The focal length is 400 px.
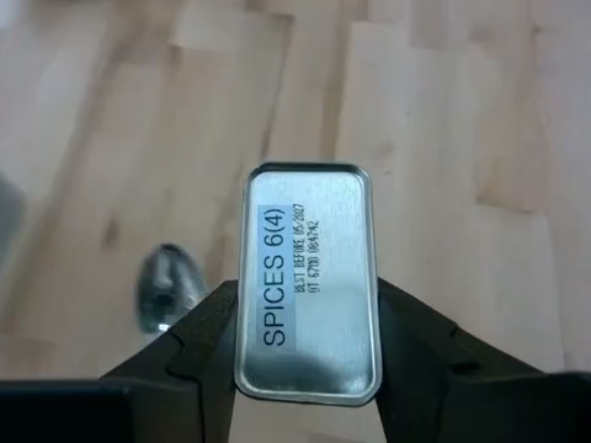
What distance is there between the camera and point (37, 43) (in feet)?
0.941

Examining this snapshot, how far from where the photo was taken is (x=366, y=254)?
95 millimetres

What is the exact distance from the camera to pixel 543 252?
242 mm

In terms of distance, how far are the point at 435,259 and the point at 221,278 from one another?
0.123 metres

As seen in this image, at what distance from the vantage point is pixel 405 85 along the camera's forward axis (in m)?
0.286

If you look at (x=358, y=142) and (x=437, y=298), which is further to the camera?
(x=358, y=142)

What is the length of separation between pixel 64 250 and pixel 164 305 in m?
0.079

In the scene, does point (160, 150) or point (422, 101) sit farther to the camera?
point (422, 101)

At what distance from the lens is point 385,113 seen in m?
0.276

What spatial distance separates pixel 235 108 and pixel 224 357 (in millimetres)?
222

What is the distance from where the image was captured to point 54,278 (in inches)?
8.60

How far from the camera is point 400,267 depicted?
234 millimetres

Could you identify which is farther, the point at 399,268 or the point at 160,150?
the point at 160,150

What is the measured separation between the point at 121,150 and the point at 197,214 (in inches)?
2.81

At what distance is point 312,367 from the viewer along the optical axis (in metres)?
0.085

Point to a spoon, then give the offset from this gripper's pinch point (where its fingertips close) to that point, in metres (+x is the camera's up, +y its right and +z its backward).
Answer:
[165, 283], offset (-0.012, -0.067, -0.090)

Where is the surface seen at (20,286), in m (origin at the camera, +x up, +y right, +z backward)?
(-0.037, -0.159, -0.215)

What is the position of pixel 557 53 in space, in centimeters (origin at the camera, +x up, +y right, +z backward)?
(12.1, 18.7, -30.4)
